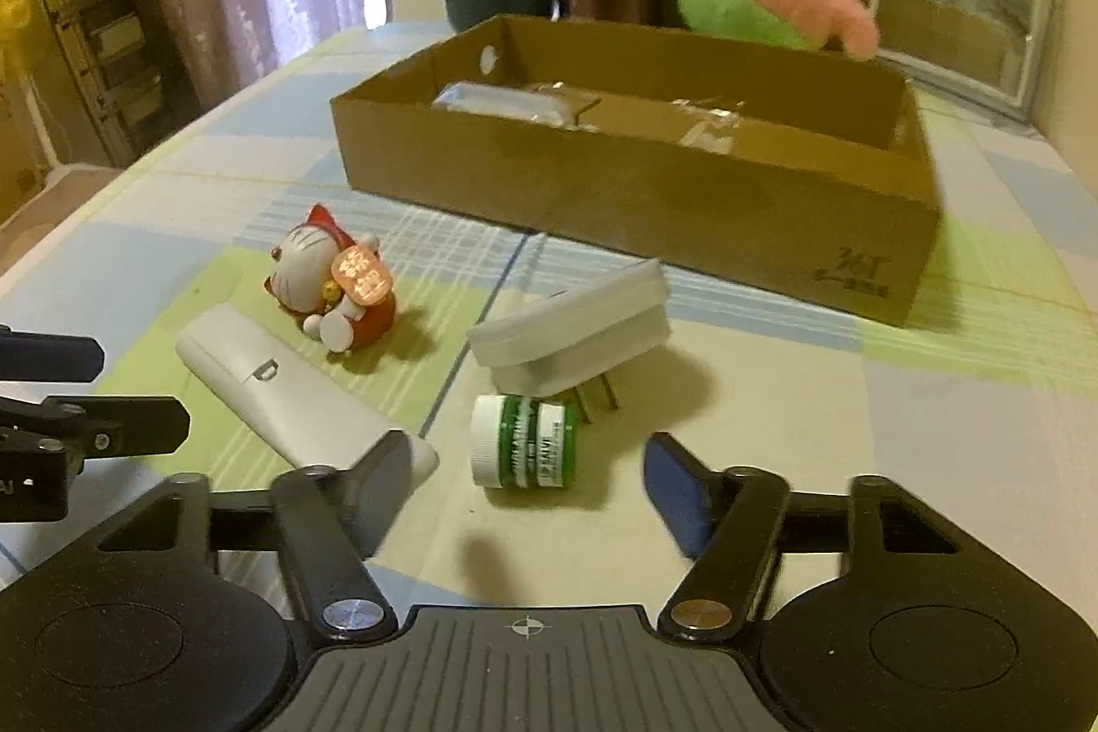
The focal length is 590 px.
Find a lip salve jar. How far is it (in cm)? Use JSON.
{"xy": [521, 438], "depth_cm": 17.8}
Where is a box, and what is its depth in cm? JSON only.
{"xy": [798, 183], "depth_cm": 22.6}
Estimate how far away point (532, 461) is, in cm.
17.8
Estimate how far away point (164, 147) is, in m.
0.46
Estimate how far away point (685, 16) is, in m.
0.54
